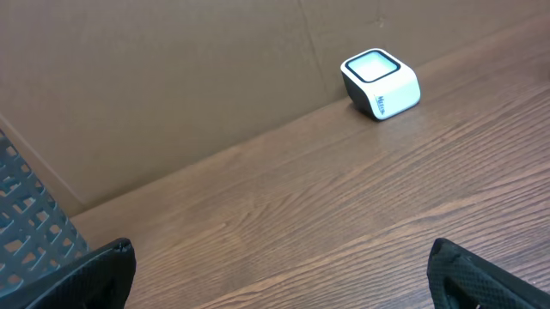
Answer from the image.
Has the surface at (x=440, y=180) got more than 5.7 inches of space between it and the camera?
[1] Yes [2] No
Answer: 1
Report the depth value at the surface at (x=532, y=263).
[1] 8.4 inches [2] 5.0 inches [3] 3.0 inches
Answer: 1
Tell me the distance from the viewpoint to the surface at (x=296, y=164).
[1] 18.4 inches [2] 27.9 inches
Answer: 1
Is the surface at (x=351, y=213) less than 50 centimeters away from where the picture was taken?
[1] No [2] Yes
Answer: 2
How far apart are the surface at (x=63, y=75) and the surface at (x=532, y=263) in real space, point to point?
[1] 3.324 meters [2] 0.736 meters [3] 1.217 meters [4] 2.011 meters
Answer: 2
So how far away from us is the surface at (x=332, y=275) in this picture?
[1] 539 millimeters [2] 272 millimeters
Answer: 2
